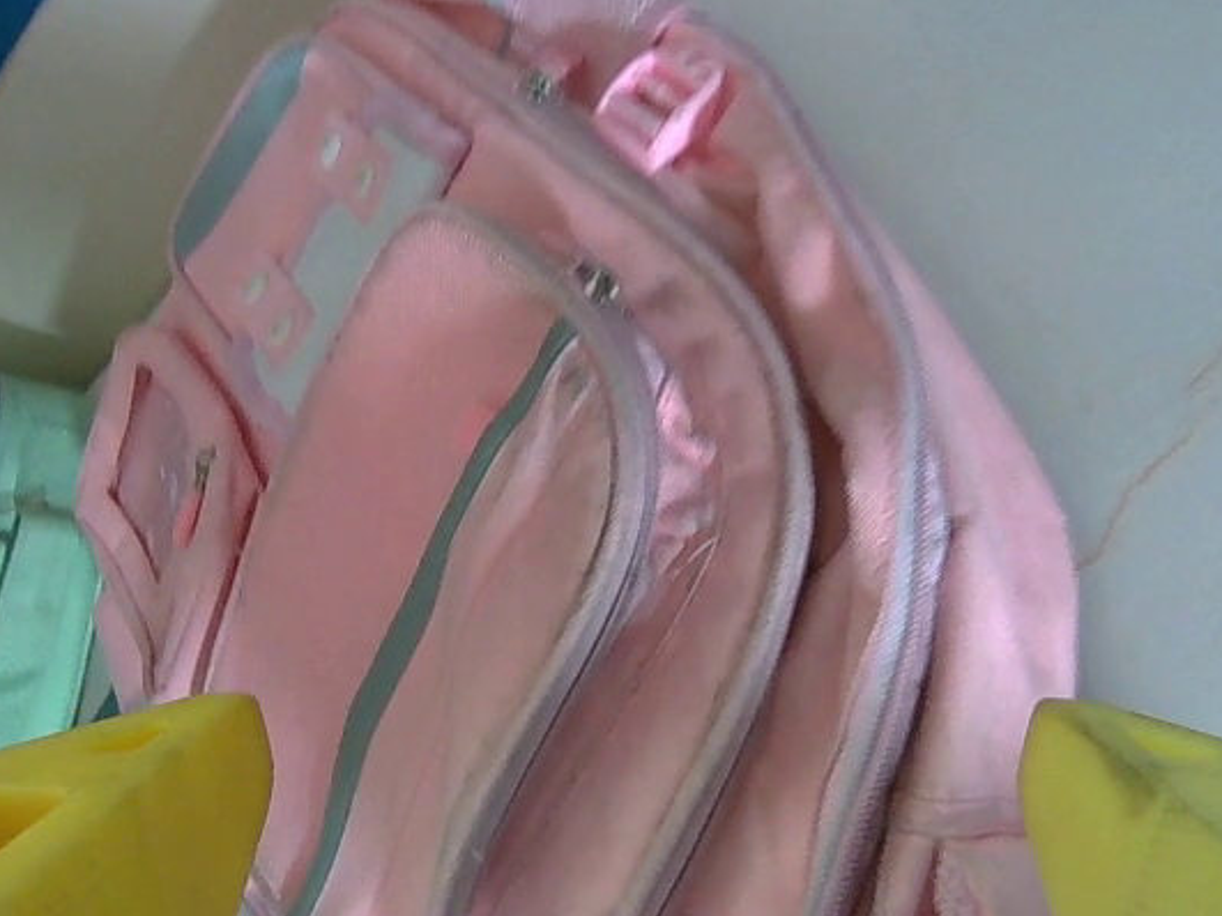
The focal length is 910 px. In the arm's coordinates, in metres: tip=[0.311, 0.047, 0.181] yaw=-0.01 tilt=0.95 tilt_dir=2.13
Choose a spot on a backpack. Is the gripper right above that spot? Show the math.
Backpack: at (523, 558)
Going straight down, the gripper lands at: (990, 719)
Error right in the image ≈ -0.079 m
Error up in the image ≈ 0.032 m
Image right, in the arm's axes = (cos(yaw), sin(yaw)) = (cos(-0.01), sin(-0.01)) = (1.000, -0.010)
Image up, in the arm's axes = (-sin(yaw), cos(yaw)) = (0.010, 1.000)
Move = error right × image right + error up × image up = -0.079 × (1.000, -0.010) + 0.032 × (0.010, 1.000) = (-0.079, 0.033) m
Target = tip + move = (0.311, 0.047) + (-0.079, 0.033) = (0.232, 0.080) m
Distance to move = √((-0.079)² + 0.033²) = 0.086 m
Lined up (within 0.02 m)? 0.086 ≥ 0.02, so no
